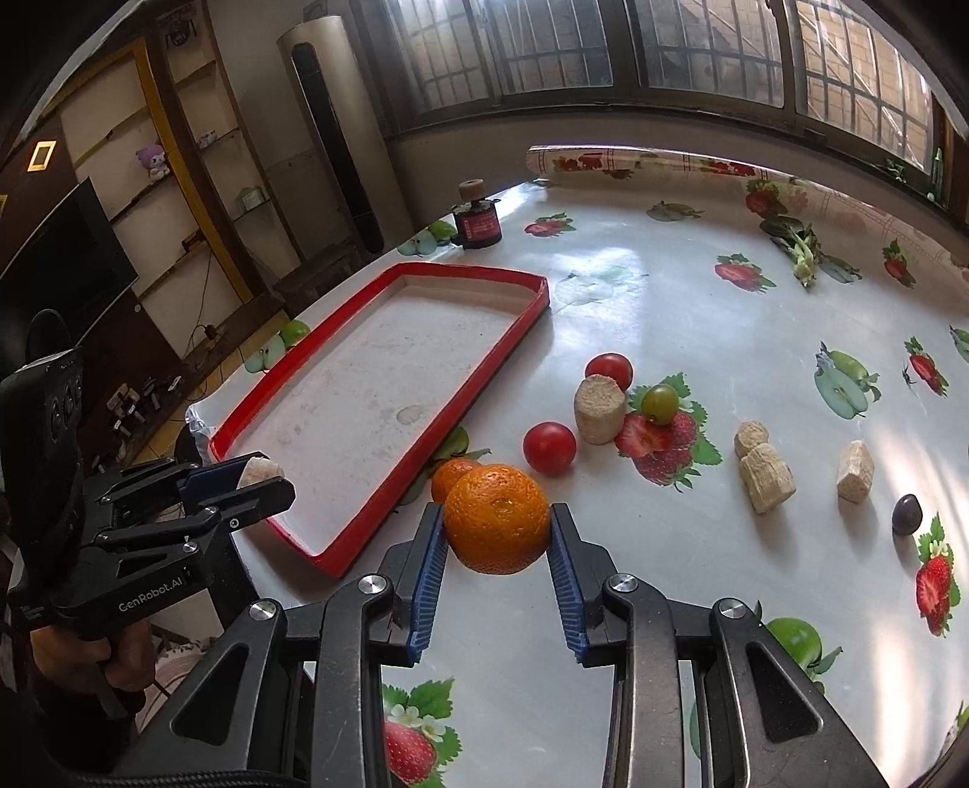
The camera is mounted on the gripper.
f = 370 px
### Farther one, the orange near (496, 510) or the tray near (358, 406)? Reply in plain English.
Between the orange near (496, 510) and the tray near (358, 406), the more distant from the lens is the tray.

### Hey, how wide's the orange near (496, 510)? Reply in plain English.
The width across the orange near (496, 510) works out to 32mm.

